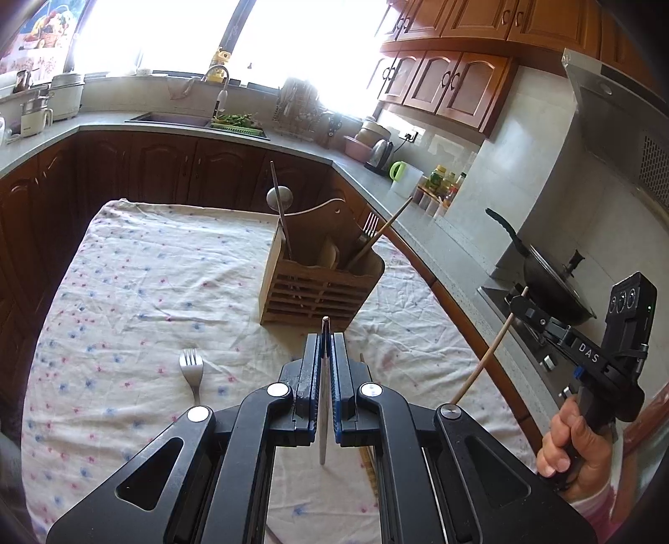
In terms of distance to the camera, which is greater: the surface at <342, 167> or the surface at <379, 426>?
The surface at <342, 167>.

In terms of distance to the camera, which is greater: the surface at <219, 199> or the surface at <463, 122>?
The surface at <219, 199>.

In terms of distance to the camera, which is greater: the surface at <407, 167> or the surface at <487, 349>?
The surface at <407, 167>.

